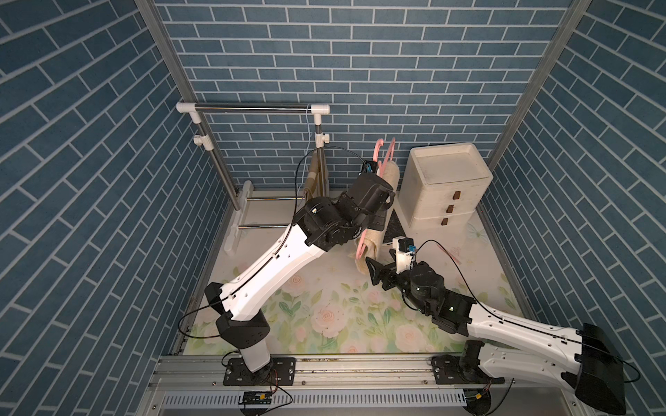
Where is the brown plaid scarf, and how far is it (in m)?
(318, 175), 0.939 m
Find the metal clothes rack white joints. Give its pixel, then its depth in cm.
(240, 202), 112.9 cm
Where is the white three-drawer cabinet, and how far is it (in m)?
(442, 186), 0.909 m
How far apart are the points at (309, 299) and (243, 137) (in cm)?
69.5
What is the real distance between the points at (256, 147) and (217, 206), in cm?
31.4
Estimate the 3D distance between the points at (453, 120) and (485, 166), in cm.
21.8
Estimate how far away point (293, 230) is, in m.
0.42
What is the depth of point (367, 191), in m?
0.42
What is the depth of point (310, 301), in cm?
88.9
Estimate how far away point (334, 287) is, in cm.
92.2
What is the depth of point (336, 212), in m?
0.43
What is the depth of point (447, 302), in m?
0.58
